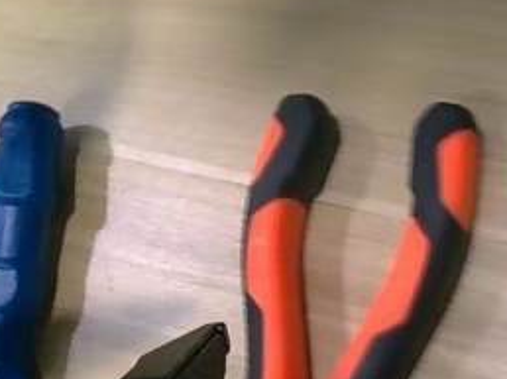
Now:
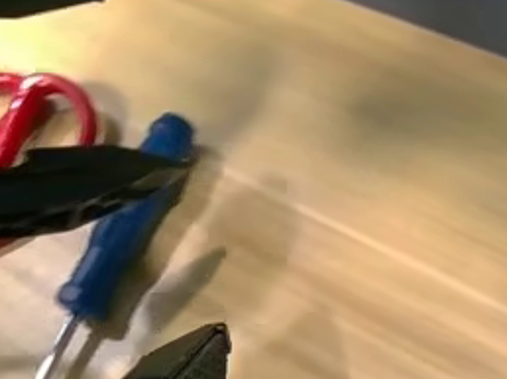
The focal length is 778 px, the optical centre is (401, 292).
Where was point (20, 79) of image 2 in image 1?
out of view
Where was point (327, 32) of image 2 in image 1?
out of view
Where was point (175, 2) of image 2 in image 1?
out of view
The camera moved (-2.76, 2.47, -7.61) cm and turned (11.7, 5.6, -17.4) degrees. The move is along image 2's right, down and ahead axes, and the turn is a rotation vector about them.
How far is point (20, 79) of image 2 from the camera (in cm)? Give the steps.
Match in image 1: out of view, so can't triangulate
Depth ≈ 32.3 cm
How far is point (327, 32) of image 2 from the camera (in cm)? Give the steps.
Match in image 1: out of view, so can't triangulate
Depth ≈ 32.4 cm
